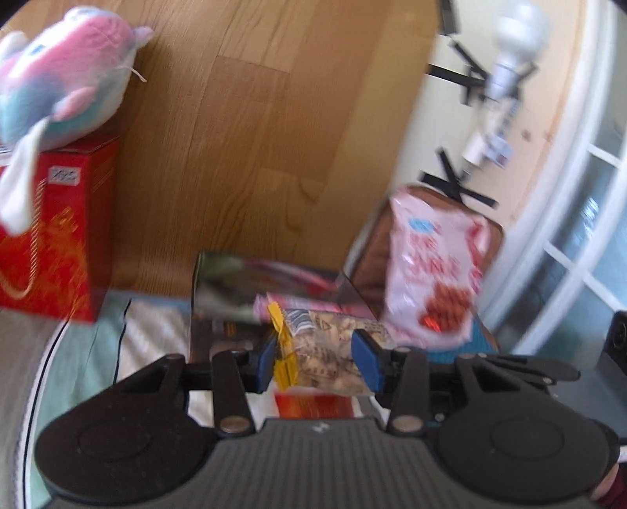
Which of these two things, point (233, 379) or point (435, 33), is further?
point (435, 33)

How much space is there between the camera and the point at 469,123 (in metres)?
0.394

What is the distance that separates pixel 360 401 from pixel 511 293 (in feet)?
1.707

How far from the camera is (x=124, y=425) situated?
0.051 m

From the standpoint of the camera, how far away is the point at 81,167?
17.6 centimetres

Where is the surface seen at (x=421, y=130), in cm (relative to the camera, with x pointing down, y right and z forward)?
(-20.7, 14.9, 38.1)

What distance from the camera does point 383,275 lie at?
0.475 metres

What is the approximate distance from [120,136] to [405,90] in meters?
0.357

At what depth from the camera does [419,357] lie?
0.296 feet

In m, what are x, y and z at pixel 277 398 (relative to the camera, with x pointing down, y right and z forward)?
(0.130, -0.043, 0.275)

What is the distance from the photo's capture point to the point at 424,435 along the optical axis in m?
0.055

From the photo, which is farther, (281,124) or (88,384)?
(281,124)

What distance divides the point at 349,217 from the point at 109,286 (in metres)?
0.350

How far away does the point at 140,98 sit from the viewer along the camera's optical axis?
0.237 m

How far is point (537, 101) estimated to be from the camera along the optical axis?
0.407m

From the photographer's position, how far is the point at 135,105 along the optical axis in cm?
23.9

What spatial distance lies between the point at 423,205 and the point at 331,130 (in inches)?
7.07

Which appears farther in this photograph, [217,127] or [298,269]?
[298,269]

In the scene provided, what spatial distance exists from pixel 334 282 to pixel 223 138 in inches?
9.01

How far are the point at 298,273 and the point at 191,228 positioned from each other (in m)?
0.151

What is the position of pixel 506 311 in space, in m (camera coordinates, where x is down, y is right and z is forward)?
(0.103, 0.462, 0.619)

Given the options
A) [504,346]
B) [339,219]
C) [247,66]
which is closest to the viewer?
[247,66]

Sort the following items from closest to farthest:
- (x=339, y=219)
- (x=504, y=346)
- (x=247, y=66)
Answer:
1. (x=247, y=66)
2. (x=339, y=219)
3. (x=504, y=346)
